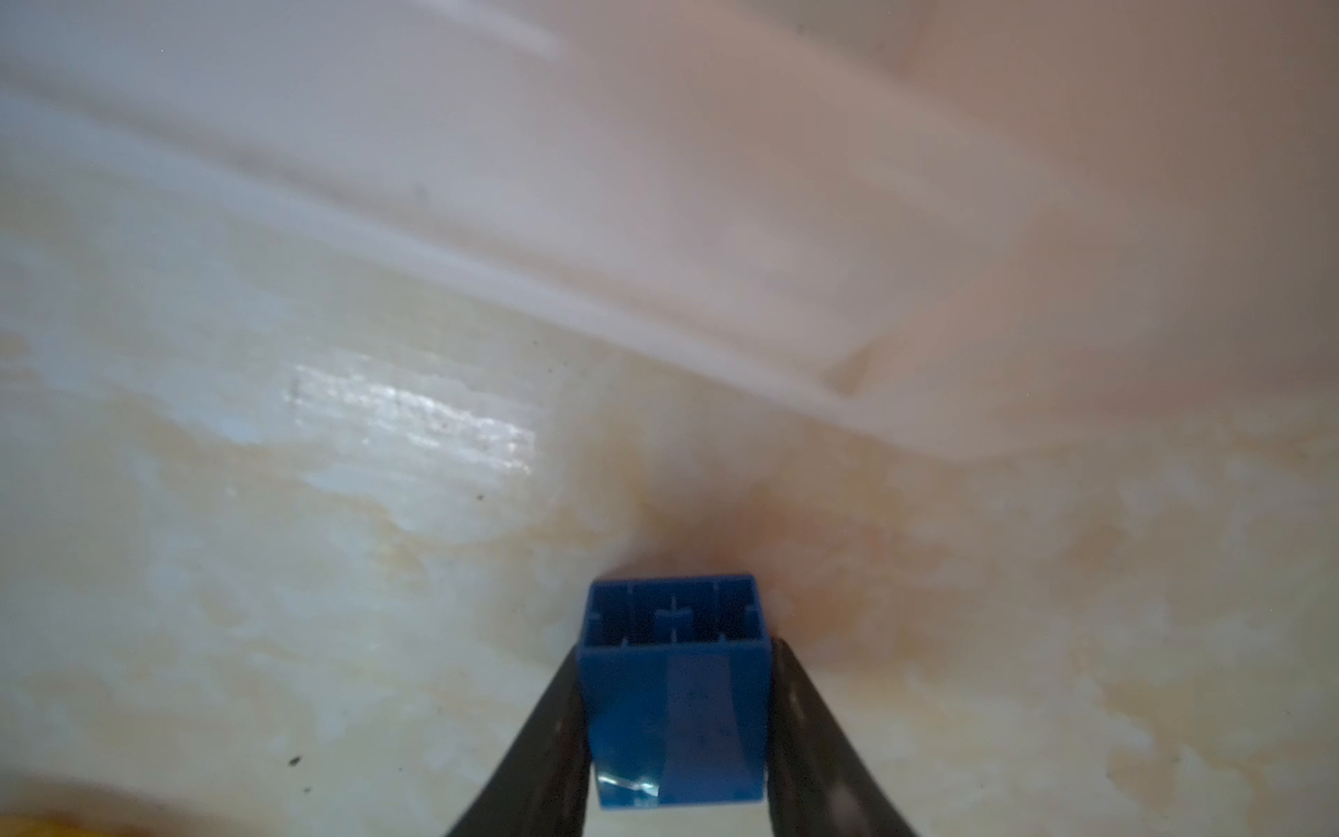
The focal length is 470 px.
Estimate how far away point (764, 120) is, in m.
0.061
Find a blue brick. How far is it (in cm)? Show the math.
Location: (676, 646)
Opposite edges: (582, 696), (770, 687)
Size in the image = √((770 - 582)² + (696 - 687)²) = 188 px
Physical size ≈ 3.2 cm
Depth = focal length · physical size / size in the image = 470 · 3.2 / 188 = 8.0 cm
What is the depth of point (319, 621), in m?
0.092
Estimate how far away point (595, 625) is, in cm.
8.3
